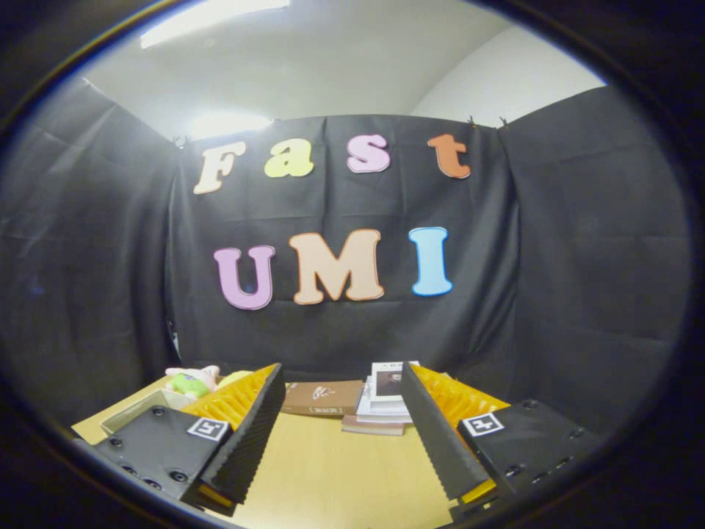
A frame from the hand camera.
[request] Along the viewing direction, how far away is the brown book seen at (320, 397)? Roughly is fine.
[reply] Close to 60 cm.
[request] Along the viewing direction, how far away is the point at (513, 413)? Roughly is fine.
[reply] Close to 6 cm.
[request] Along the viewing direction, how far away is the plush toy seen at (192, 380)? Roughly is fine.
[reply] Close to 56 cm.
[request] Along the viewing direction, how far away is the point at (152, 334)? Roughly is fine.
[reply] Close to 78 cm.
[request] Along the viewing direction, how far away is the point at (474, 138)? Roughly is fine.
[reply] Close to 92 cm.
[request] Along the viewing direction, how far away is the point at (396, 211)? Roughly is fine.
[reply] Close to 97 cm.
